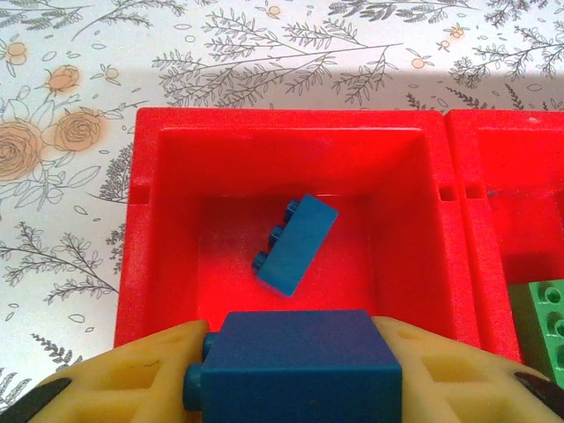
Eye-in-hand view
Estimate the distance from the camera to the point at (137, 294). Use meters.
=> It's about 0.110 m away.
Estimate the distance from the camera to the point at (137, 263). Use meters.
=> It's about 0.113 m away.
Estimate the distance from the camera to the point at (115, 351). Use meters.
=> It's about 0.075 m away.
Estimate the distance from the camera to the point at (76, 267). Use meters.
=> It's about 0.187 m away.
Estimate the distance from the camera to the point at (223, 71). Use meters.
=> It's about 0.226 m away.
Estimate the distance from the camera to the point at (551, 99). Use meters.
=> It's about 0.236 m away.
What is the direct line distance between the point at (551, 99) and the point at (115, 351) in meters?
=> I'd say 0.295 m.
